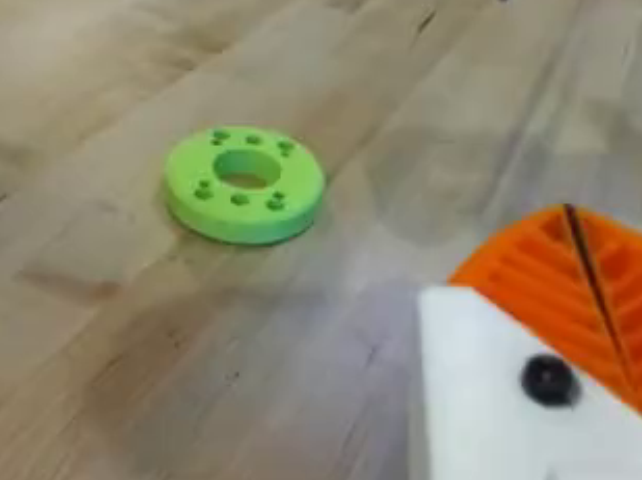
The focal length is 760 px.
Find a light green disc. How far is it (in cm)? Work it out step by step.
Location: (244, 175)
Edge pixels: (165, 185), (323, 185)
Size in the image = 323 - 165 = 158 px
Physical size ≈ 8.6 cm
Distance = focal length * physical size / size in the image = 760 * 8.6 / 158 = 41.4 cm
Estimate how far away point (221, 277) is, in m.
0.385
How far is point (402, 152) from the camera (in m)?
0.509
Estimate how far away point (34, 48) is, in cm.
51.8
